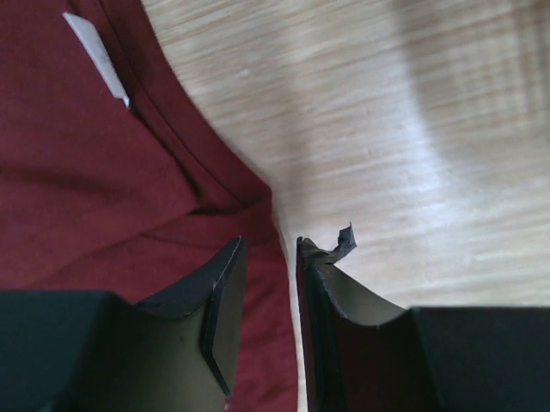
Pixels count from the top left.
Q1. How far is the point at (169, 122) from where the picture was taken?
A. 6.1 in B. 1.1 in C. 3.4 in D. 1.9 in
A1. A

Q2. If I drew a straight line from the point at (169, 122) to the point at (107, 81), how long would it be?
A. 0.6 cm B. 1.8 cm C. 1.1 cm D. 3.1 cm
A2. D

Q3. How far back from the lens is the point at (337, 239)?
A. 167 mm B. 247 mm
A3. A

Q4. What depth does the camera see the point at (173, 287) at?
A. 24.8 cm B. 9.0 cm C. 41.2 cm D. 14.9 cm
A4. B

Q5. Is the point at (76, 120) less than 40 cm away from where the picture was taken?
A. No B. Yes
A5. B

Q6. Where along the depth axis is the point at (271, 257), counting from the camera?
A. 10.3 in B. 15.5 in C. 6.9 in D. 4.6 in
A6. C

